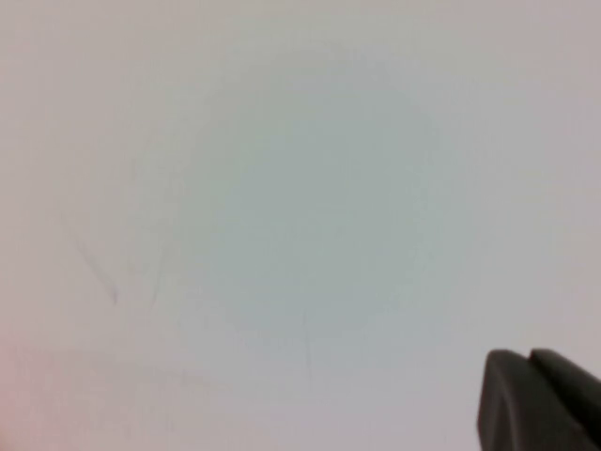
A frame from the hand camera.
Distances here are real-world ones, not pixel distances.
Input: From the spot at pixel (x=555, y=209), how far is the spot at pixel (x=95, y=234)?
Output: ~19.5 inches.
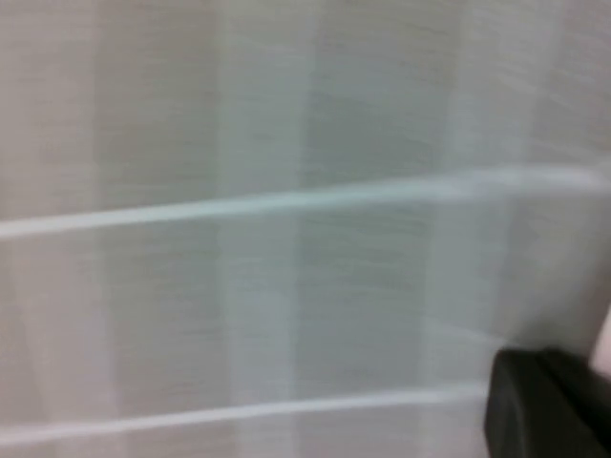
Input: From the spot at pixel (x=209, y=178), how far is the spot at pixel (x=512, y=110)?
Output: ~2.2 inches.
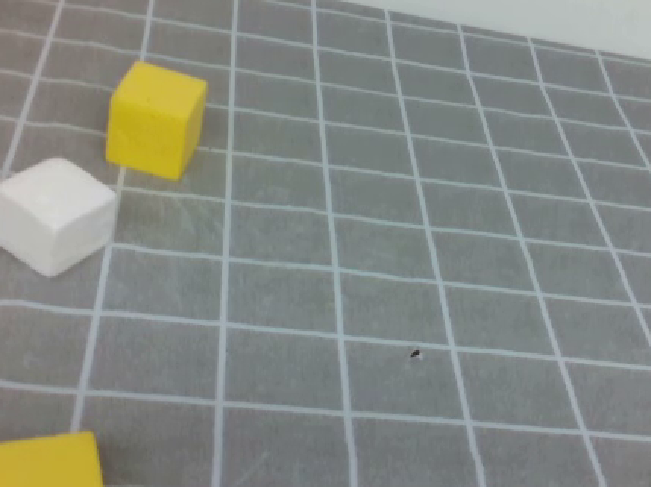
Input: From the spot at pixel (x=40, y=160), how far is the spot at pixel (x=630, y=477)?
Output: ~11.7 inches.
